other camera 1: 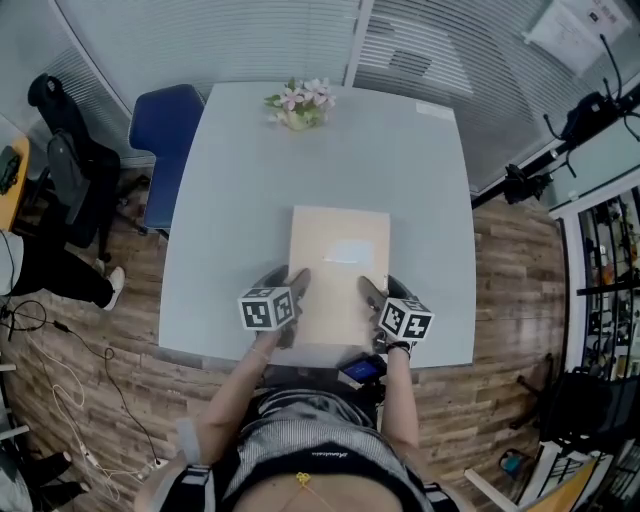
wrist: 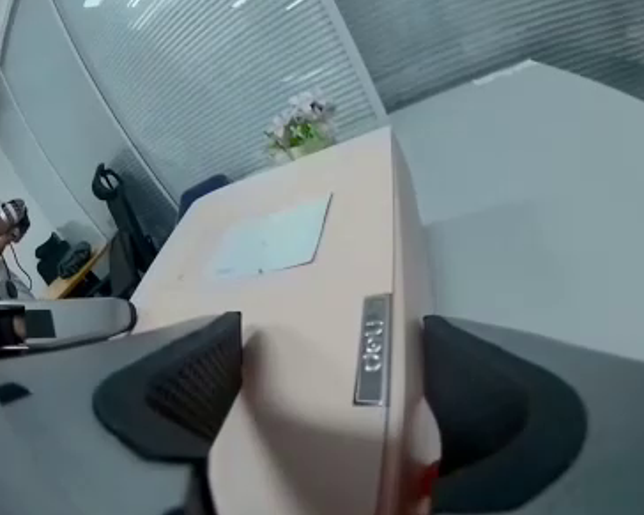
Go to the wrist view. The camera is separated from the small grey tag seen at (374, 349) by 3.5 in.
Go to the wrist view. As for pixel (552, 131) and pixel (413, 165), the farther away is pixel (413, 165).
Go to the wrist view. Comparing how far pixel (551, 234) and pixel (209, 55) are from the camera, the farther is pixel (209, 55).
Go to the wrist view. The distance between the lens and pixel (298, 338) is 4.3 in.
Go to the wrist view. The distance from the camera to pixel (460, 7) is 16.6 in.
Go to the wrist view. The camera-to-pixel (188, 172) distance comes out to 40.8 in.
